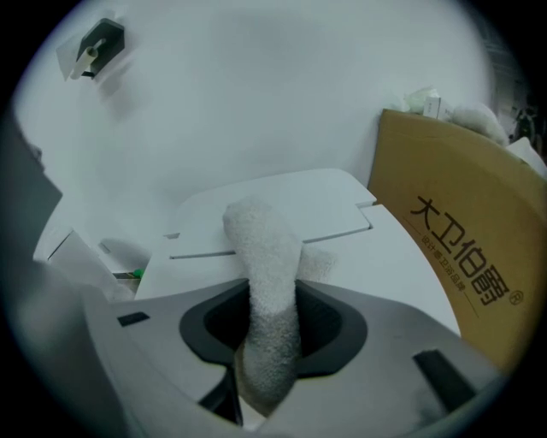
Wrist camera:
Which is farther away in this picture, point (335,127) or the white cloth located at (264,257)?
Point (335,127)
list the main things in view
Gripper, fuzzy cloth, white lidded surface, cardboard box, wall-mounted holder
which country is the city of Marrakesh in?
Marrakesh is in Morocco.
Distance, point (335,127) to the white cloth located at (264,257) (mm)?
429 millimeters
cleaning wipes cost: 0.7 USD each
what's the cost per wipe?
0.7 USD
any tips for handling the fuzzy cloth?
Keep a firm pinch on it and lift it clear before moving, since it's soft and loose ends can snag.
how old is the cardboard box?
Can't tell its age from a photo.
